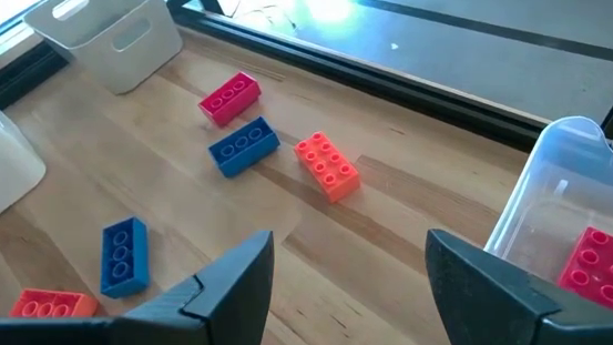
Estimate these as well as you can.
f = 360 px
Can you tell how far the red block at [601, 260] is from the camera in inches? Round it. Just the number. 9
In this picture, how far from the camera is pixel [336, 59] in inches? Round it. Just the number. 16
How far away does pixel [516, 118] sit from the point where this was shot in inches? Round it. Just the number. 12
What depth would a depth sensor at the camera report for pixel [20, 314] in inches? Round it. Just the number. 12
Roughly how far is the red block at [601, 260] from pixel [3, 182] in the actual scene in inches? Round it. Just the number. 22
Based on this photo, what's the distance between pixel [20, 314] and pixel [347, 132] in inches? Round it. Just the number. 13
